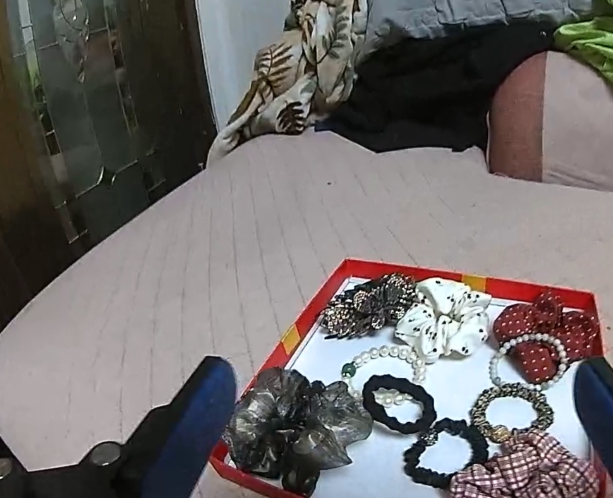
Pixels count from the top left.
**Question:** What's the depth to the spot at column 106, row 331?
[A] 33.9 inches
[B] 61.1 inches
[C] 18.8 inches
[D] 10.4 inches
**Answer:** [C] 18.8 inches

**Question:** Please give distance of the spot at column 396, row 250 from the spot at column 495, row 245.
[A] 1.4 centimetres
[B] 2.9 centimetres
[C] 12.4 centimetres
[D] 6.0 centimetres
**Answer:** [C] 12.4 centimetres

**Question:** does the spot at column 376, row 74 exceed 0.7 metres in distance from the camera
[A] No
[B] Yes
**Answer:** [B] Yes

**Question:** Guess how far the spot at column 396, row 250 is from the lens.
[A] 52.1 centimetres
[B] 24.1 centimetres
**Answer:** [A] 52.1 centimetres

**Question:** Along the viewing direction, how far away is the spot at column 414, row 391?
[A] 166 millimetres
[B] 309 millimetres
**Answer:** [B] 309 millimetres

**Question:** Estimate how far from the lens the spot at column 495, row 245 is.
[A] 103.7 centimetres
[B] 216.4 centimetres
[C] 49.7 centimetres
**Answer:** [C] 49.7 centimetres

